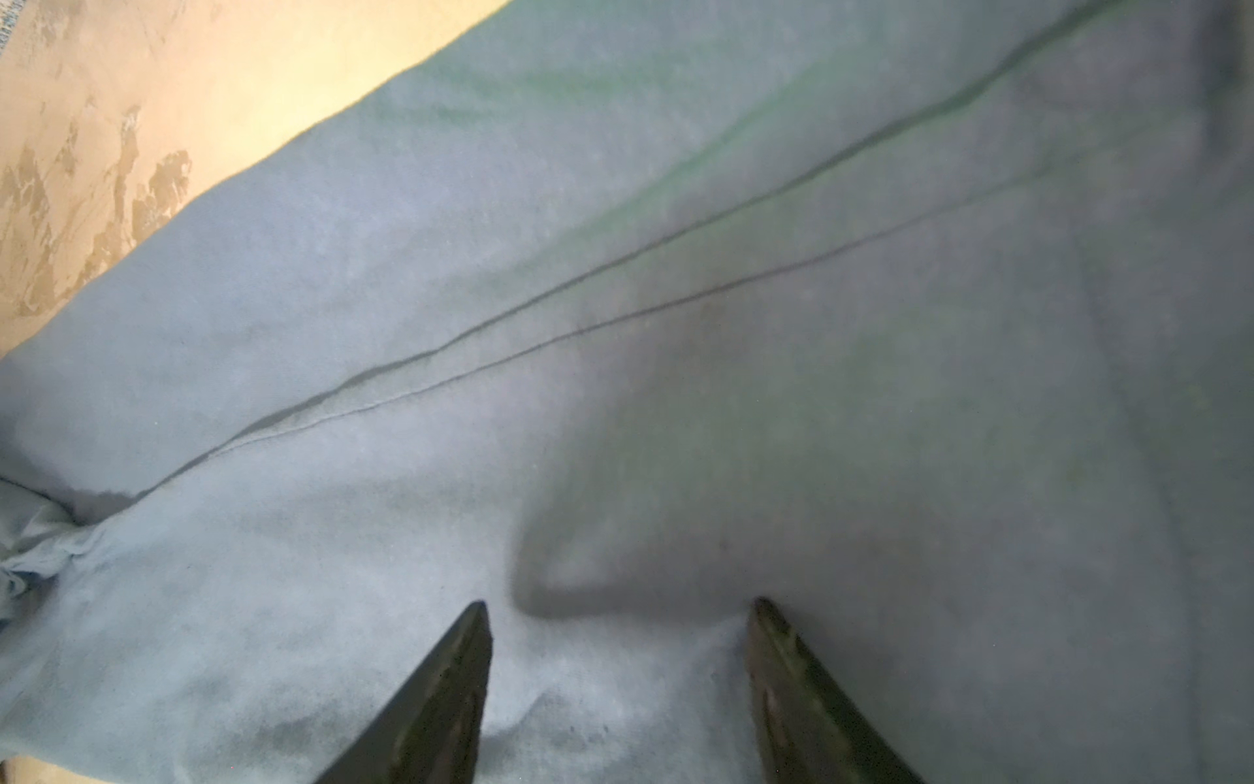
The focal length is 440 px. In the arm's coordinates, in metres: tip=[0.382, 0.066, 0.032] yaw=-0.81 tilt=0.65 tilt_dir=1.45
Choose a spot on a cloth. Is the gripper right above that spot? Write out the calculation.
Cloth: pixel (707, 306)
Spot straight below the gripper: (633, 617)
Error right in the image ≈ 0.017 m
Error up in the image ≈ 0.068 m
Image right, in the arm's axes = (cos(yaw), sin(yaw)) = (cos(-0.81), sin(-0.81)) = (0.689, -0.724)
Image up, in the arm's axes = (-sin(yaw), cos(yaw)) = (0.724, 0.689)
Move = error right × image right + error up × image up = 0.017 × (0.689, -0.724) + 0.068 × (0.724, 0.689) = (0.061, 0.035) m
Goal = tip + move = (0.382, 0.066) + (0.061, 0.035) = (0.443, 0.101) m
Distance to move = √(0.061² + 0.035²) = 0.070 m
Lined up (within 0.02 m)? 0.070 ≥ 0.02, so no
